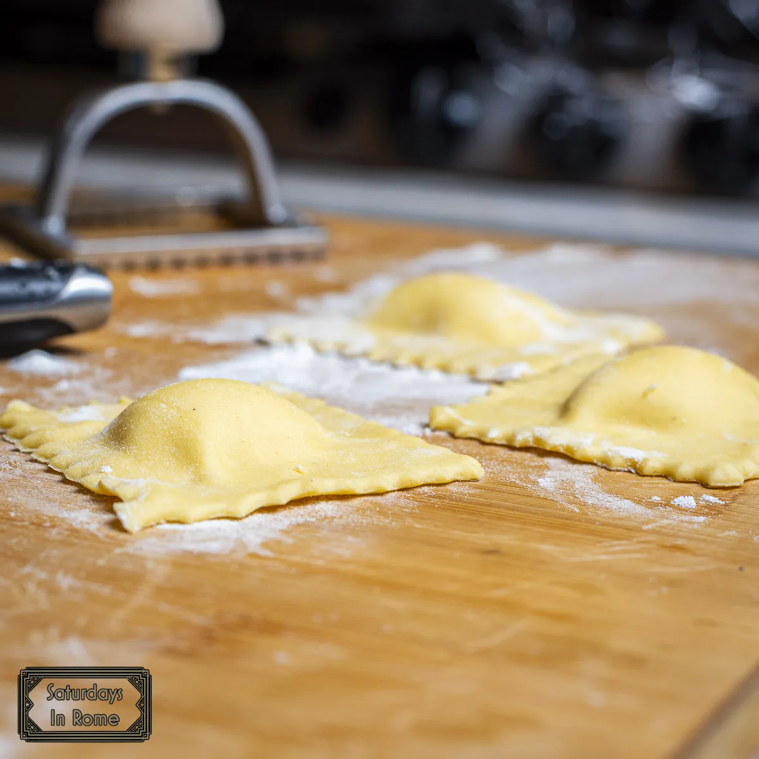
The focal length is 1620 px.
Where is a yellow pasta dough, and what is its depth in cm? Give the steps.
Position in the image: (468, 330)
Endpoints: (274, 327), (663, 333)
Size in pixels = √((663 - 274)² + (333 - 327)²) = 389 px
Real size ≈ 8.0 cm
Distance from the camera = focal length × real size / size in pixels = 1620 × 8.0 / 389 = 33.3 cm
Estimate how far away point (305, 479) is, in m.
0.243
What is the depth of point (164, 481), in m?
0.240
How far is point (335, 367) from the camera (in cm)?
31.4
